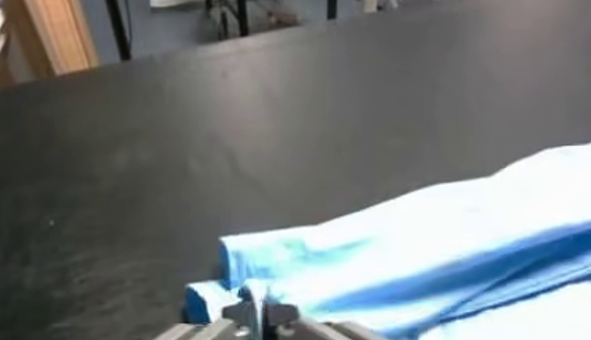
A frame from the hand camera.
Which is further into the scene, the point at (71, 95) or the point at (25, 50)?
point at (25, 50)
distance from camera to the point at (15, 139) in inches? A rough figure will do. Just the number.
17
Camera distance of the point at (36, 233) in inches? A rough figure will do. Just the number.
13
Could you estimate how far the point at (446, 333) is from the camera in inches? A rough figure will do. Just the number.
10
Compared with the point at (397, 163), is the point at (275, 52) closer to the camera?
nope
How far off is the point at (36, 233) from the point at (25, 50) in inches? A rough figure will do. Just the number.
32
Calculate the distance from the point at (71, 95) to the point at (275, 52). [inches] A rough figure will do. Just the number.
10
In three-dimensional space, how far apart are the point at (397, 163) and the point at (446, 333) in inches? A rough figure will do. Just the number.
6
